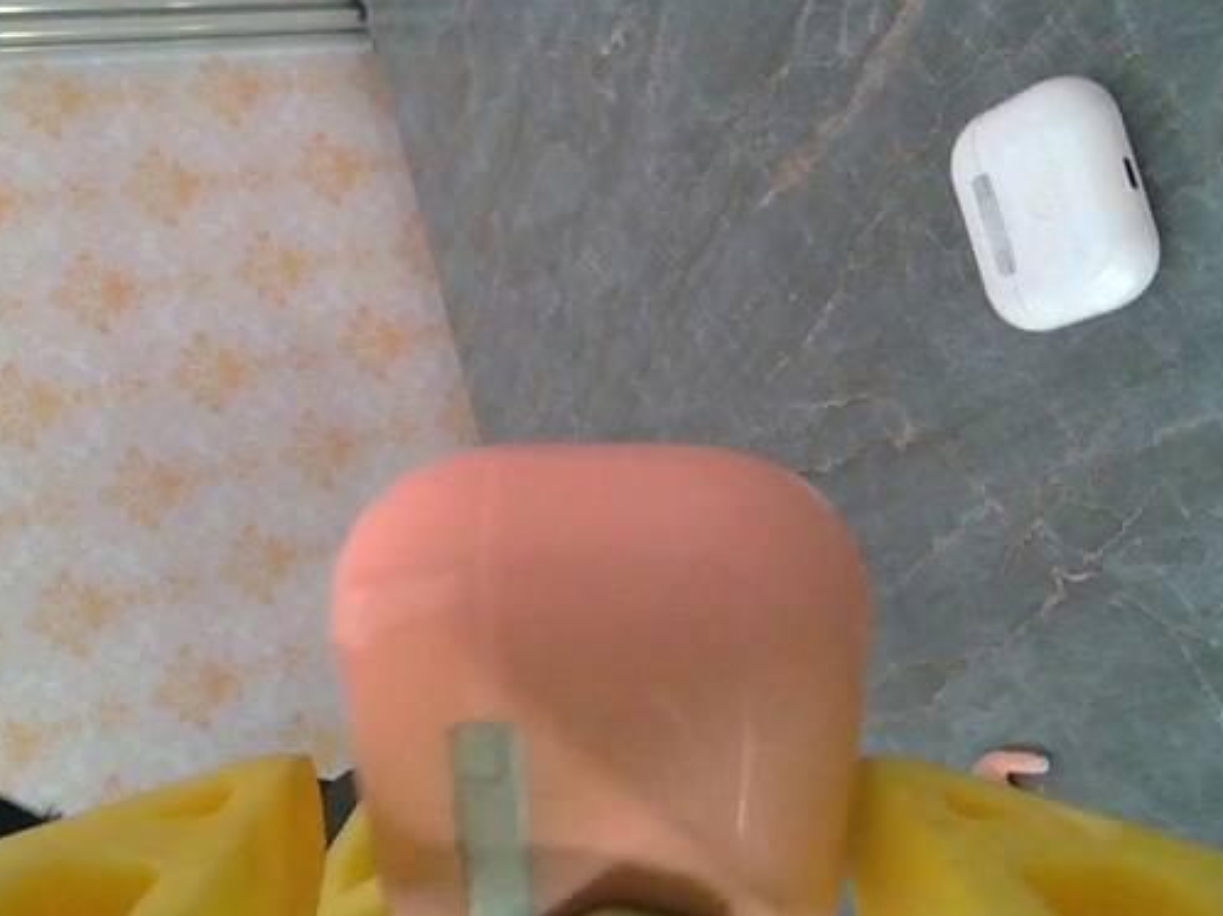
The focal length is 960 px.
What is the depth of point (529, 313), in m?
0.562
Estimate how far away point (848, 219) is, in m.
0.322
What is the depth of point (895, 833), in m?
0.081
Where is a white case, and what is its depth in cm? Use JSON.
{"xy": [1044, 165], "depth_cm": 23.4}
